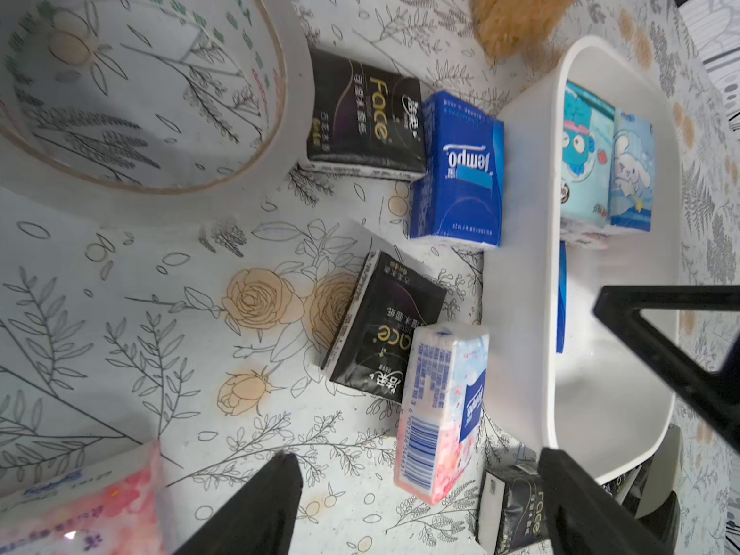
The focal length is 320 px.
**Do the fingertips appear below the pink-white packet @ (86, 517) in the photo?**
No.

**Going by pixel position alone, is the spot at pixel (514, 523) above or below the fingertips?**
Below.

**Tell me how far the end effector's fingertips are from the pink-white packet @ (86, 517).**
9.9 cm.

